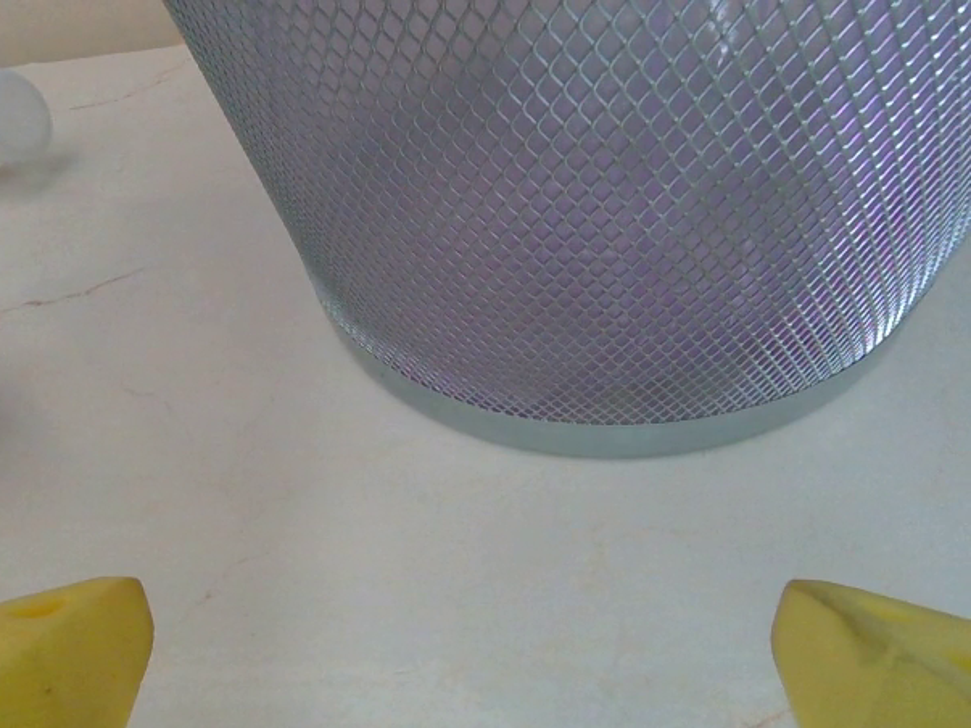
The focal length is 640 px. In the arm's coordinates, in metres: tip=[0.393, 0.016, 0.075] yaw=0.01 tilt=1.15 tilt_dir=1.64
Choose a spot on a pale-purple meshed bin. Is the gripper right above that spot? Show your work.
Pale-purple meshed bin: at (585, 211)
Where the gripper would land: (494, 707)
Offset right in the picture ≈ 0.024 m
Offset up in the picture ≈ 0.056 m
Picture right, in the arm's axes = (cos(yaw), sin(yaw)) = (cos(0.01), sin(0.01)) = (1.000, 0.010)
Picture up, in the arm's axes = (-sin(yaw), cos(yaw)) = (-0.010, 1.000)
Move = offset right · picture right + offset up · picture up = 0.024 · (1.000, 0.010) + 0.056 · (-0.010, 1.000) = (0.023, 0.056) m
Goal = tip + move = (0.393, 0.016) + (0.023, 0.056) = (0.416, 0.072) m
Length of the move = √(0.023² + 0.056²) = 0.061 m
Lined up (within 0.02 m)? 0.061 ≥ 0.02, so no
